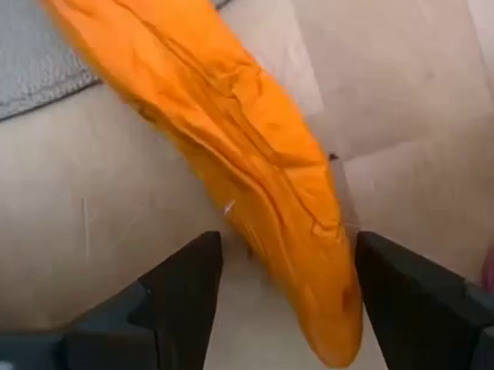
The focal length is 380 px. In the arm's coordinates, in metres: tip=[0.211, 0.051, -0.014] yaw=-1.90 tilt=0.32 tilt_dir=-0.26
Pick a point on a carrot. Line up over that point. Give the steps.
Carrot: at (235, 173)
Spot straight below the gripper: (296, 248)
Error right in the image ≈ -0.015 m
Error up in the image ≈ 0.022 m
Image right, in the arm's axes = (cos(yaw), sin(yaw)) = (cos(-1.90), sin(-1.90)) = (-0.323, -0.946)
Image up, in the arm's axes = (-sin(yaw), cos(yaw)) = (0.946, -0.323)
Move = error right × image right + error up × image up = -0.015 × (-0.323, -0.946) + 0.022 × (0.946, -0.323) = (0.026, 0.007) m
Target = tip + move = (0.211, 0.051) + (0.026, 0.007) = (0.237, 0.058) m
Distance to move = √(0.026² + 0.007²) = 0.027 m
Lined up before the move (within 0.02 m)? 0.027 ≥ 0.02, so no
